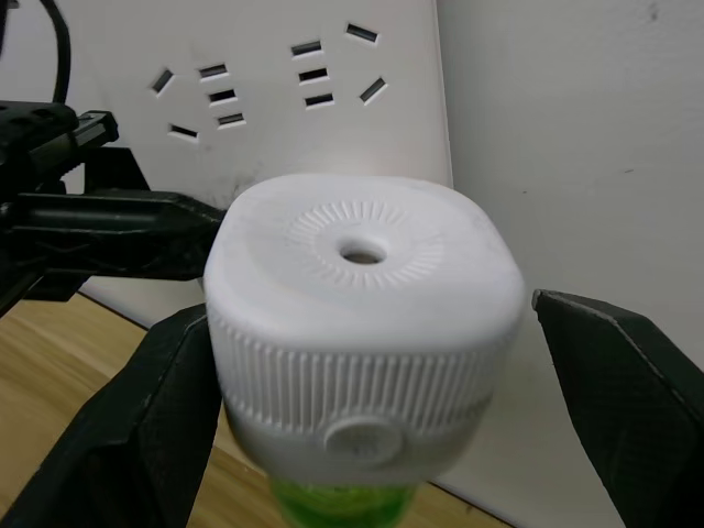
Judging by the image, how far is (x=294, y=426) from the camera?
2.80 inches

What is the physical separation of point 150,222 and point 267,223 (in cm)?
5.1

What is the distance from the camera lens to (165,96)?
0.13 metres

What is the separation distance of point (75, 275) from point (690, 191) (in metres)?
0.19

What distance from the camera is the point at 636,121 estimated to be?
0.13 metres

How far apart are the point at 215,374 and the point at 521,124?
120 millimetres

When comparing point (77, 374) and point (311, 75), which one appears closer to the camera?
point (311, 75)

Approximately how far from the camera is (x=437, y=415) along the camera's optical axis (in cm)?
7.1

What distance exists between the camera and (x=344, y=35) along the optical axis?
0.357 ft

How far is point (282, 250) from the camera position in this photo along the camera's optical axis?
78 mm

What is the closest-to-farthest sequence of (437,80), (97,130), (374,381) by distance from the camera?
(374,381), (437,80), (97,130)

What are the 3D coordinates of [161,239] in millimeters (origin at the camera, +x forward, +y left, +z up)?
(118, 53, 6)

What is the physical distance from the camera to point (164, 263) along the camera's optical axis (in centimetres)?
12.3

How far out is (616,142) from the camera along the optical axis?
0.431ft

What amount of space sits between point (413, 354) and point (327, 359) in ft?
0.04

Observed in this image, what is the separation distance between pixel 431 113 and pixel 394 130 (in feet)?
0.04

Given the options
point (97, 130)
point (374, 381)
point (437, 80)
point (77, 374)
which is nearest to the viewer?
point (374, 381)

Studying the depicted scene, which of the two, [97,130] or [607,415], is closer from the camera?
[607,415]

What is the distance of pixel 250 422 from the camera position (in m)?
0.07

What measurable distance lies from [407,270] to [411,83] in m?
0.06

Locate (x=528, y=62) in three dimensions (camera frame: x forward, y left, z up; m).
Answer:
(0.128, -0.053, 0.060)

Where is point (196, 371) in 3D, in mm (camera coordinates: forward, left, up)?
(74, 27, -19)

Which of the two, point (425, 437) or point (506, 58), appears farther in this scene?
point (506, 58)
